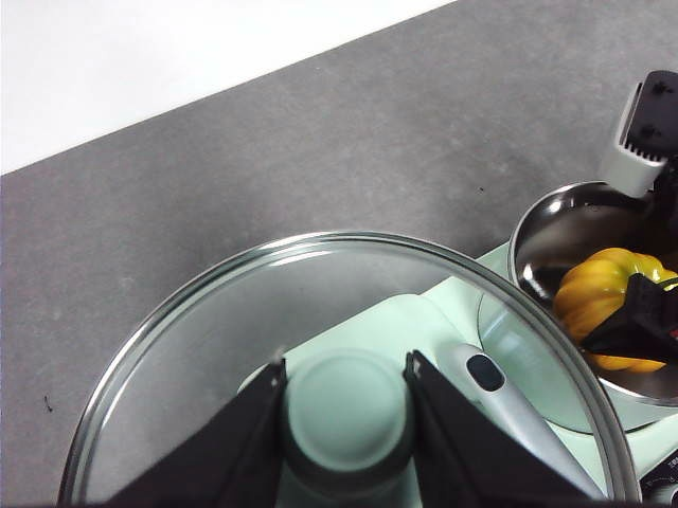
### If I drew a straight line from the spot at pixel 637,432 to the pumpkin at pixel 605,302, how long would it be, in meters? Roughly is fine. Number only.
0.11

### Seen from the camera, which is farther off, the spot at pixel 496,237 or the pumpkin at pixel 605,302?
spot at pixel 496,237

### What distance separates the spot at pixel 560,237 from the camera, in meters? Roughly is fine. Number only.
0.35

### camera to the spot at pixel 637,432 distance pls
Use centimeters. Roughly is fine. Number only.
34

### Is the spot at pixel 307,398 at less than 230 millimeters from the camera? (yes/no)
Yes

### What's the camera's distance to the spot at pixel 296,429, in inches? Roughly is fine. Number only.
4

